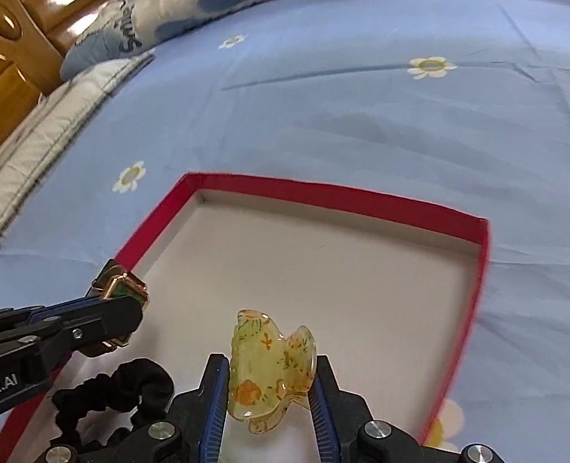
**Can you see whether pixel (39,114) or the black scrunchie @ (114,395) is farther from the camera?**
Seen from the camera, of pixel (39,114) and the black scrunchie @ (114,395) the further one is pixel (39,114).

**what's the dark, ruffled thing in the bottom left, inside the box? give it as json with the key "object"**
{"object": "black scrunchie"}

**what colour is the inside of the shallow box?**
off-white

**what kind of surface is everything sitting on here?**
it's all on a light blue fabric, like a bedsheet, with a few small flowers on it.

